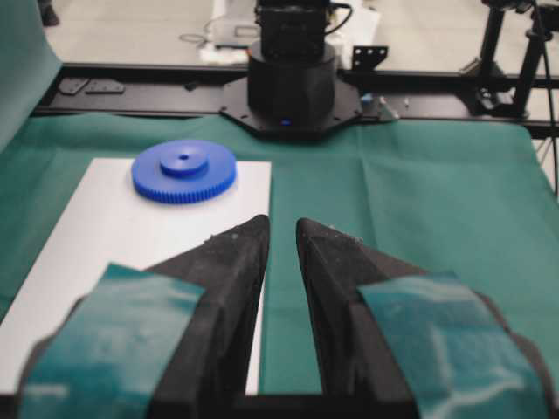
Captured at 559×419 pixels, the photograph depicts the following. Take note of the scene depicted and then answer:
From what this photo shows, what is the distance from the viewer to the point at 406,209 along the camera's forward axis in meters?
0.523

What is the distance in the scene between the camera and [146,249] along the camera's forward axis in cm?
47.2

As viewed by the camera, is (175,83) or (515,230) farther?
(175,83)

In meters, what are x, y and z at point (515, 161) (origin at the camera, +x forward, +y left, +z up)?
(0.609, -0.271, 0.049)

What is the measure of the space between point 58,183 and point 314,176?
262 mm

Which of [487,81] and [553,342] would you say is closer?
[553,342]

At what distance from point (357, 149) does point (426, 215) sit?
5.26 inches

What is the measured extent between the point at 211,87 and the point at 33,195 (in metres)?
0.294

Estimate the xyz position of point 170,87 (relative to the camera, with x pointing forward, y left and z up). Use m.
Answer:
(0.745, 0.132, 0.158)

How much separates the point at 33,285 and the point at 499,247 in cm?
38.6

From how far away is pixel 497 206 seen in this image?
532 mm

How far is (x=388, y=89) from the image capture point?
0.742m

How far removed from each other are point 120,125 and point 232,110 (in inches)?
5.14

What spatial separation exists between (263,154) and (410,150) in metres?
0.165

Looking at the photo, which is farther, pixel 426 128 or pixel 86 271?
pixel 426 128

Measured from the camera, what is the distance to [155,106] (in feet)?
2.283

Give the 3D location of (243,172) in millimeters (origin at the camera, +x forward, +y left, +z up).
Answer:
(567, 27, 34)

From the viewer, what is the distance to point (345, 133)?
0.642 metres

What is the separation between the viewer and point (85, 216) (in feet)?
1.679

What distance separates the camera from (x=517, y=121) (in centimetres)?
67.0

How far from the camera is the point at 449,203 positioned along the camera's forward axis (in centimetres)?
53.3
